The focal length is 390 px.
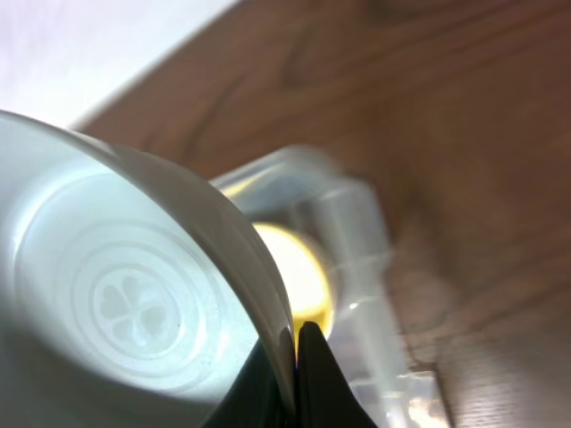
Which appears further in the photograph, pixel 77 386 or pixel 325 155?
pixel 325 155

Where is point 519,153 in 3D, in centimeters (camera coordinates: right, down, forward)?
(16.6, -4.3, 27.1)

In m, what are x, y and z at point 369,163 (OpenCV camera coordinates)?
(0.070, -0.042, 0.323)

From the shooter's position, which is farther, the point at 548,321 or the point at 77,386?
the point at 548,321

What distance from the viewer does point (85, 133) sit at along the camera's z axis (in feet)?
1.601

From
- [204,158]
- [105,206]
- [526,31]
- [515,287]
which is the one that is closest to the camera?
[105,206]

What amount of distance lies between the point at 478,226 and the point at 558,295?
70 mm

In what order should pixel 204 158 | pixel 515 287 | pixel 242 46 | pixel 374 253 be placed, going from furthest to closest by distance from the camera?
pixel 204 158 > pixel 242 46 > pixel 374 253 > pixel 515 287

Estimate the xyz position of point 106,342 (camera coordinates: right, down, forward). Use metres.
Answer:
(-0.063, 0.046, 0.137)

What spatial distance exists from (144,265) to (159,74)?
354 mm

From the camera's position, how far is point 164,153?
1.415ft

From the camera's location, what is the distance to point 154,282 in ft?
0.414

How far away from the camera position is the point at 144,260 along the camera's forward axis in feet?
0.410

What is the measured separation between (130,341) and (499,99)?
279 millimetres

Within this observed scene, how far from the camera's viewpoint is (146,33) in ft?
1.391

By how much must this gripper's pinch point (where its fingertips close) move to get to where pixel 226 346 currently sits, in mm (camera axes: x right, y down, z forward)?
(-20, 9, 32)

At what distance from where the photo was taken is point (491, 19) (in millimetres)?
268

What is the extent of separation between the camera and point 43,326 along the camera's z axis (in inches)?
5.46

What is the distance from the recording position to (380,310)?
0.333m

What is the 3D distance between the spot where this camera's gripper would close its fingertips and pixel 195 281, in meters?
0.043

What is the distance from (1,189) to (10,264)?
0.029m

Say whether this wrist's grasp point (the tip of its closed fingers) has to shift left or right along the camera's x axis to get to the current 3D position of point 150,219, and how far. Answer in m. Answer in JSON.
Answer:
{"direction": "left", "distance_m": 0.043}

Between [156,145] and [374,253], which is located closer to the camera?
[374,253]

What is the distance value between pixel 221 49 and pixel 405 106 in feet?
0.628

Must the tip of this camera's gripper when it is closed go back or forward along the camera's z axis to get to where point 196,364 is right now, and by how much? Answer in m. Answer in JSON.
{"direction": "forward", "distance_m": 0.037}

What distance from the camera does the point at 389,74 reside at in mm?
307

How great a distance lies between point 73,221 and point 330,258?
9.81 inches
